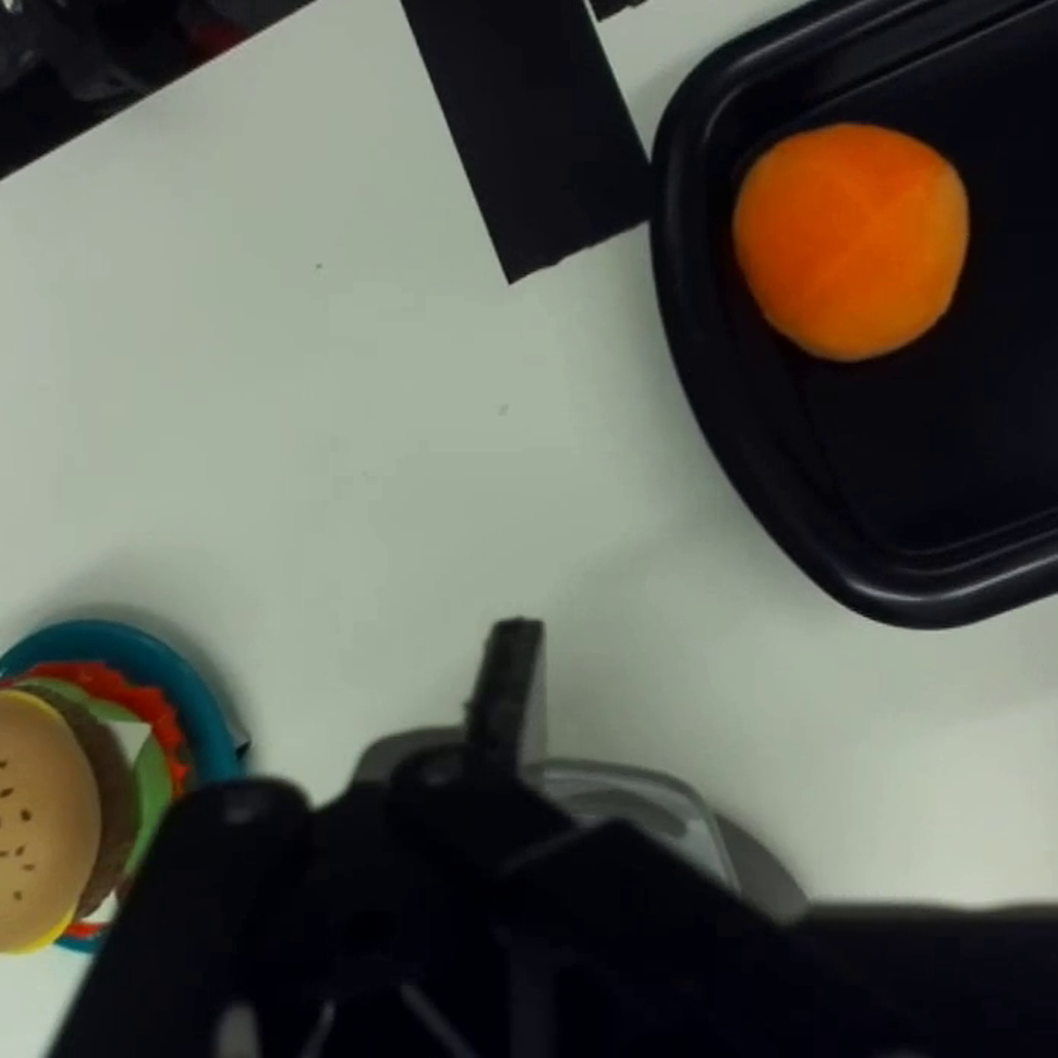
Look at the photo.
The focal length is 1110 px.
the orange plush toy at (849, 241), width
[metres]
Approximately 0.054 m
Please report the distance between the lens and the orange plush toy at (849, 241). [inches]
Approximately 10.0 in
